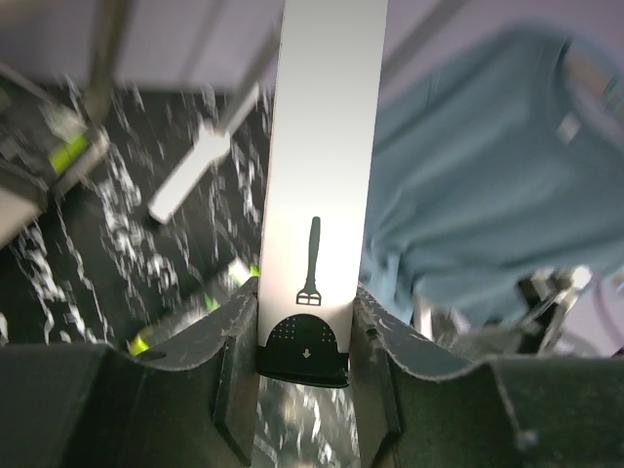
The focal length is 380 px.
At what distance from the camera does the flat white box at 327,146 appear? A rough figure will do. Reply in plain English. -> Measured from the camera, the flat white box at 327,146 is 12 cm away.
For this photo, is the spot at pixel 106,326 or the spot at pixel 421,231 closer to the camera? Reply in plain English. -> Weighing the spot at pixel 106,326 against the spot at pixel 421,231 for camera distance, the nearer is the spot at pixel 106,326.
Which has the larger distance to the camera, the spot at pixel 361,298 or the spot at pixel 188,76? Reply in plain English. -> For the spot at pixel 361,298 versus the spot at pixel 188,76, the deeper object is the spot at pixel 188,76.
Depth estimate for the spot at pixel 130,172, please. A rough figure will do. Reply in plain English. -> The z-distance from the camera to the spot at pixel 130,172 is 57 cm.
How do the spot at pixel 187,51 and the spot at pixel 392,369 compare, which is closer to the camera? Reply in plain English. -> In the comparison between the spot at pixel 187,51 and the spot at pixel 392,369, the closer to the camera is the spot at pixel 392,369.
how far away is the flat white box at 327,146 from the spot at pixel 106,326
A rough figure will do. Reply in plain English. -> A straight line from the spot at pixel 106,326 to the flat white box at 327,146 would be 46 cm long.
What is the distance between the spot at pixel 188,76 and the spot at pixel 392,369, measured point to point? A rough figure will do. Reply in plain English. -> The spot at pixel 188,76 and the spot at pixel 392,369 sit about 72 cm from each other.
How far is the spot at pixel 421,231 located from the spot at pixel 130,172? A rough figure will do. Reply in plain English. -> The 3D distance between the spot at pixel 421,231 and the spot at pixel 130,172 comes to 51 cm.
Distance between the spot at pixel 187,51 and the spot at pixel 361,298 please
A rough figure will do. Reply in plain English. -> A string stretched from the spot at pixel 187,51 to the spot at pixel 361,298 would measure 64 cm.
